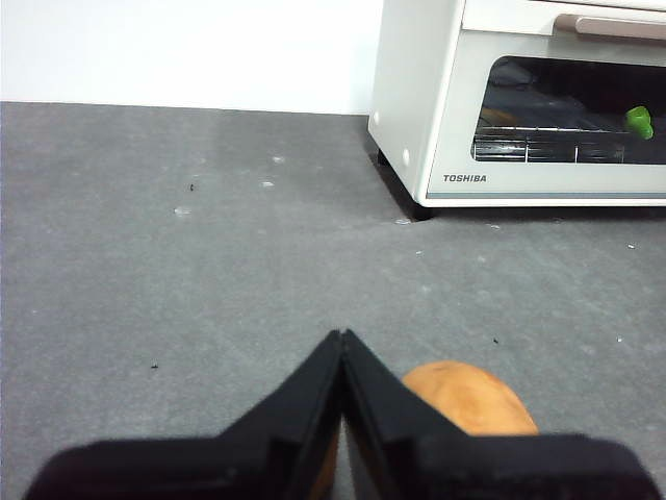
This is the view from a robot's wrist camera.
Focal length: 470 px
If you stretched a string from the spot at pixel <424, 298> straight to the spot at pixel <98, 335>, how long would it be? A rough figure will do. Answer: 223 millimeters
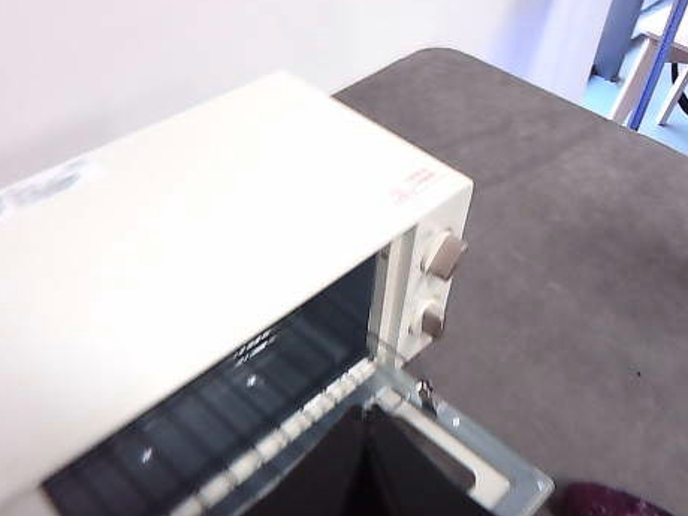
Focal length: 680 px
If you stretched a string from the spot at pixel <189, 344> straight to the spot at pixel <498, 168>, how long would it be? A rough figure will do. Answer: 571 millimeters
